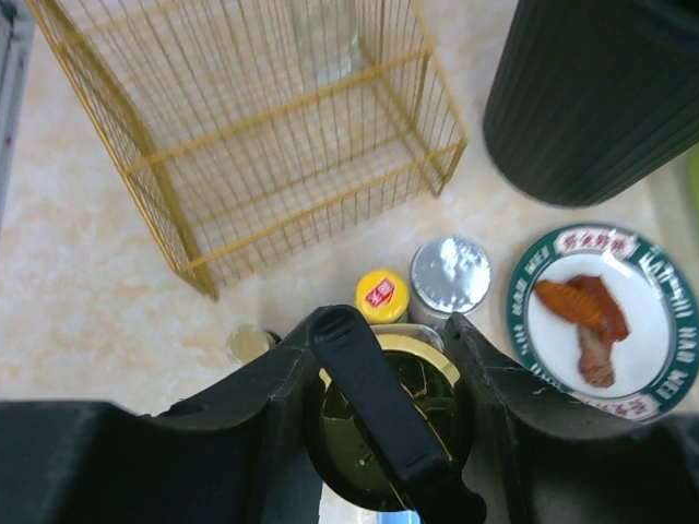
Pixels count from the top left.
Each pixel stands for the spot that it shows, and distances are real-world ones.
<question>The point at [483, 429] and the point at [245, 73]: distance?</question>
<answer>Around 548 mm</answer>
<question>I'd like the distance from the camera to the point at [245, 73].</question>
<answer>Around 550 mm</answer>
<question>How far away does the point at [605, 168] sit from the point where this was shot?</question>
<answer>Around 400 mm</answer>
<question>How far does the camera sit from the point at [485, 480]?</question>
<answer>Around 79 mm</answer>
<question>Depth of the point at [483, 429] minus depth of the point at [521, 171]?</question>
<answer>Around -392 mm</answer>
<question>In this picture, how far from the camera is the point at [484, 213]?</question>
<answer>Around 499 mm</answer>
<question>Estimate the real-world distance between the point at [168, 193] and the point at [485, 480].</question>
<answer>Around 482 mm</answer>
